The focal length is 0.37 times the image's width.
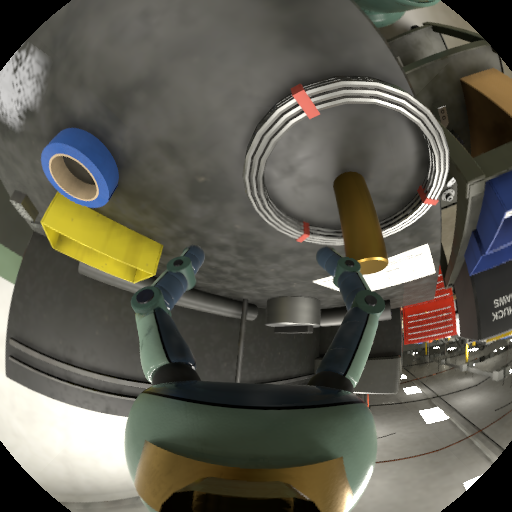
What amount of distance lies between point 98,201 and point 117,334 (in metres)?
0.474

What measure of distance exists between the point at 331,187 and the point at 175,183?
16.5 centimetres

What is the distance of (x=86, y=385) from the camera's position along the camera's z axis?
31.1 cm

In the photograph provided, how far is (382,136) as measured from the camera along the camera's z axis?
0.356 feet

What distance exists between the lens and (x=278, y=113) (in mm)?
97

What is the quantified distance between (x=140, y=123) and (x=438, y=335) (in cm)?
228.0

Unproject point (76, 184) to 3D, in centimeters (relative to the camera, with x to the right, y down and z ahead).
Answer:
(-23.9, -9.5, 15.9)

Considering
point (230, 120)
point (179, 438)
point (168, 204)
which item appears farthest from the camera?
point (168, 204)

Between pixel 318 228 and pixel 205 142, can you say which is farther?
pixel 318 228

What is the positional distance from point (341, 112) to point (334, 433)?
163mm

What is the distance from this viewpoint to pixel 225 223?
0.825ft

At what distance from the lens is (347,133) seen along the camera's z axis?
0.116 meters

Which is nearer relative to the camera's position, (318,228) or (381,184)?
(381,184)

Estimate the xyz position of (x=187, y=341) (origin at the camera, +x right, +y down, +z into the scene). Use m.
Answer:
(-0.240, 0.300, 0.591)

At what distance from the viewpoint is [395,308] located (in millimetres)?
786

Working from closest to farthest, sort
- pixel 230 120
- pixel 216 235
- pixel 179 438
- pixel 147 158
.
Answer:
pixel 179 438, pixel 230 120, pixel 147 158, pixel 216 235

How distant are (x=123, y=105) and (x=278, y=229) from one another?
0.209 metres

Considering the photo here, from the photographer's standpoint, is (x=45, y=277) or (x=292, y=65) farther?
(x=45, y=277)

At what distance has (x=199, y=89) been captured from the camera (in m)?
0.093

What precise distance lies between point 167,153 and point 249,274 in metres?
0.324

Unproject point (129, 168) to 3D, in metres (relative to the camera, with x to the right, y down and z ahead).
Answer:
(-0.138, -0.095, 0.159)

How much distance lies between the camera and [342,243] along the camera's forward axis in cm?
23.8

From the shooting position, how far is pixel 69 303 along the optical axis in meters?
0.362
